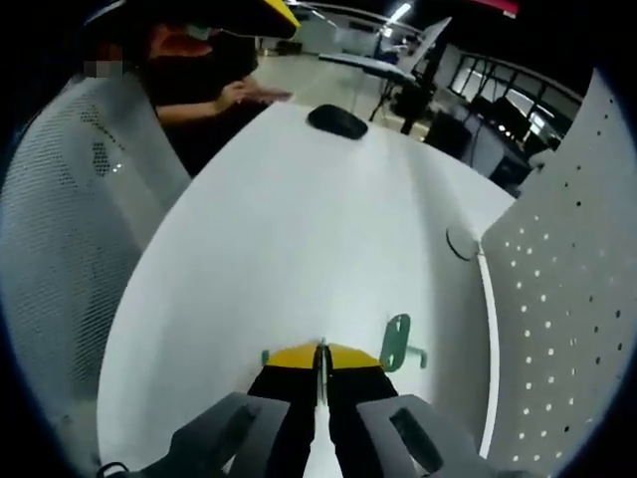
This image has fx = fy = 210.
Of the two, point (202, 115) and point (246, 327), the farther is point (202, 115).
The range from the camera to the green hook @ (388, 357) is 12.8 cm.
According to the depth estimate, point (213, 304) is 13.4 cm from the camera.
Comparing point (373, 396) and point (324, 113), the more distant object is point (324, 113).
